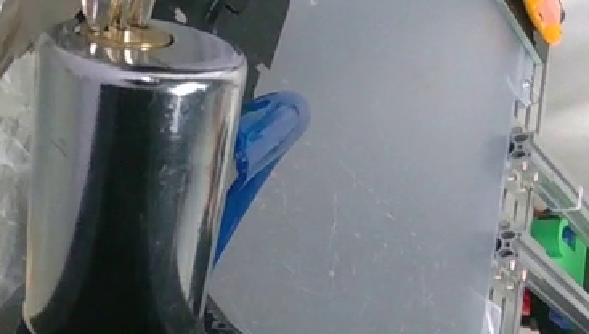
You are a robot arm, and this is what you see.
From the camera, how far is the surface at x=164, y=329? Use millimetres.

The z-distance from the camera to the surface at x=164, y=329 is 99 millimetres.

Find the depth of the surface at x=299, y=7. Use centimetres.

The z-distance from the camera to the surface at x=299, y=7 is 57.3 centimetres.

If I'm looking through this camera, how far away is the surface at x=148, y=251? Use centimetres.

The surface at x=148, y=251 lies at roughly 9.2 centimetres from the camera.

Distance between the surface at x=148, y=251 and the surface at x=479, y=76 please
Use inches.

A straight line from the surface at x=148, y=251 to the surface at x=479, y=76 would be 29.8 inches long.

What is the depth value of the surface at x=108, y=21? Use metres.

From where the picture was taken, the surface at x=108, y=21 is about 0.088 metres away.

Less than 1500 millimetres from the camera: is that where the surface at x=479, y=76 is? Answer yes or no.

yes

